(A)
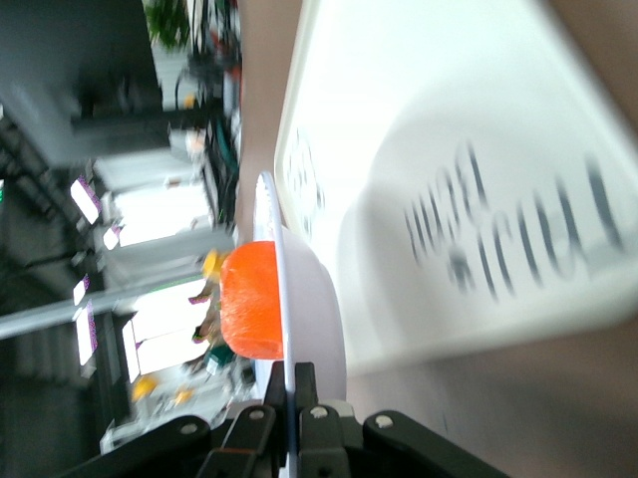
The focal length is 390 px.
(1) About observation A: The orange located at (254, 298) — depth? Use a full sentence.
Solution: The image puts the orange located at (254, 298) at a depth of 21.2 centimetres.
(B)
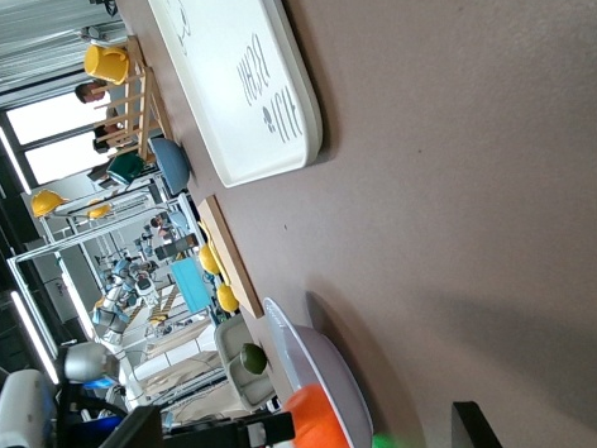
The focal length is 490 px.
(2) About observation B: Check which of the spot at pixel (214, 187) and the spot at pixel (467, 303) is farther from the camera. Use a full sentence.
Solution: Of the spot at pixel (214, 187) and the spot at pixel (467, 303), the more remote from the camera is the spot at pixel (214, 187).
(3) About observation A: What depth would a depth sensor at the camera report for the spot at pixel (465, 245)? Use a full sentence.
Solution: The spot at pixel (465, 245) sits 19.6 centimetres from the camera.
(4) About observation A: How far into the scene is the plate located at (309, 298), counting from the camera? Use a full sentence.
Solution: From the lens, the plate located at (309, 298) is about 17.9 centimetres away.
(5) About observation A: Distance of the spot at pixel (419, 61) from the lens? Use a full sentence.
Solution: Seen from the camera, the spot at pixel (419, 61) lies at a depth of 19.8 centimetres.
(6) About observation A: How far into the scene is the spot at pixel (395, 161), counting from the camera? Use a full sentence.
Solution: The spot at pixel (395, 161) sits 24.2 centimetres from the camera.
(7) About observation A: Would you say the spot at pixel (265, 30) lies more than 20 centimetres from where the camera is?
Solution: Yes
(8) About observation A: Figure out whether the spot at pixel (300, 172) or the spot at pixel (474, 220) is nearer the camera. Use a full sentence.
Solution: Of the spot at pixel (474, 220) and the spot at pixel (300, 172), the lower depth value goes to the spot at pixel (474, 220).
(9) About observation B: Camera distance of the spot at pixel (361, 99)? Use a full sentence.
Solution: The spot at pixel (361, 99) sits 20.9 centimetres from the camera.
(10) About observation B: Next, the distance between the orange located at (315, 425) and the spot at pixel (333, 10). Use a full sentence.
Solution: The distance from the orange located at (315, 425) to the spot at pixel (333, 10) is 34.1 centimetres.
